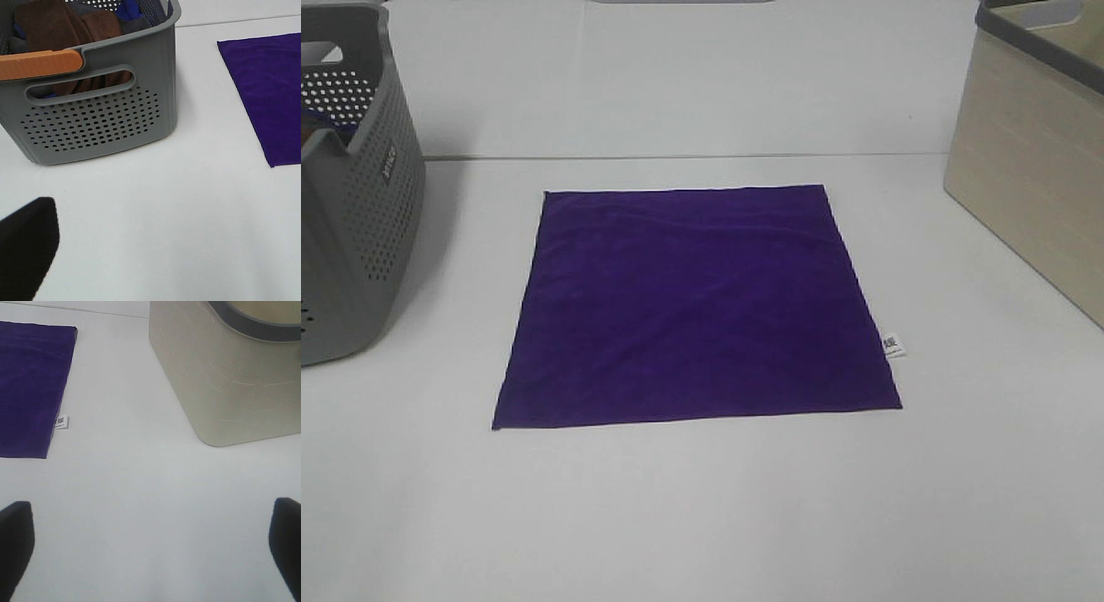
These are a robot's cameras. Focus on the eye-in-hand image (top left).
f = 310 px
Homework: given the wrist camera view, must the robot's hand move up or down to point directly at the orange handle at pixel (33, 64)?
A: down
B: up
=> B
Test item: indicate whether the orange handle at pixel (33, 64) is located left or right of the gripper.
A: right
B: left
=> B
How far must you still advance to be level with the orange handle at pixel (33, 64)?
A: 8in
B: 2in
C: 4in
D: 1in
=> A
